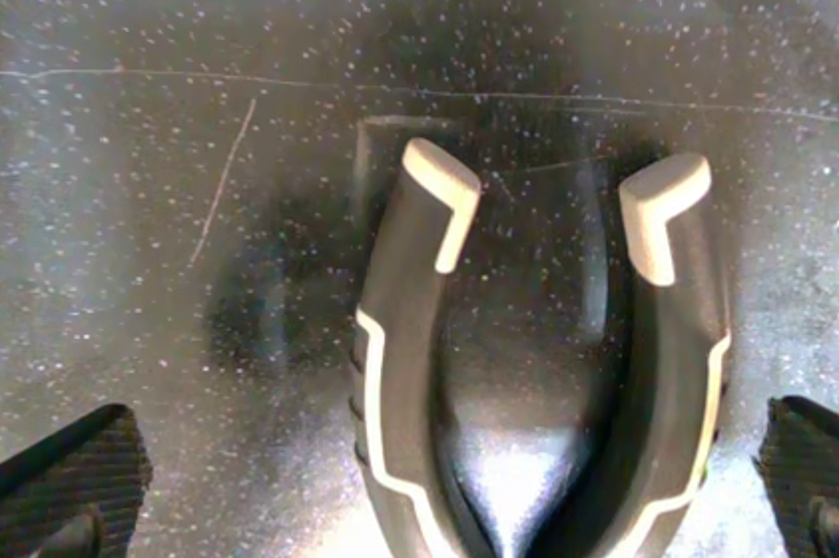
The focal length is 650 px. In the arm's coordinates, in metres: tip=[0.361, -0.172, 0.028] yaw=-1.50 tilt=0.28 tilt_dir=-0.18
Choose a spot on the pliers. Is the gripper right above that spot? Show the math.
Pliers: at (614, 523)
Spot straight below the gripper: (440, 428)
Gap right in the picture: about 0.028 m
Gap up in the picture: about -0.016 m
Picture right, in the arm's axes = (cos(yaw), sin(yaw)) = (cos(-1.50), sin(-1.50)) = (0.071, -0.997)
Picture up, in the arm's axes = (-sin(yaw), cos(yaw)) = (0.997, 0.071)
Move = gap right * picture right + gap up * picture up = 0.028 * (0.071, -0.997) + (-0.016) * (0.997, 0.071) = (-0.014, -0.029) m
Goal = tip + move = (0.361, -0.172) + (-0.014, -0.029) = (0.347, -0.201) m
Distance to move = sqrt((-0.014)^2 + (-0.029)^2) = 0.032 m
Lined up (within 0.02 m)? 0.032 >= 0.02, so no
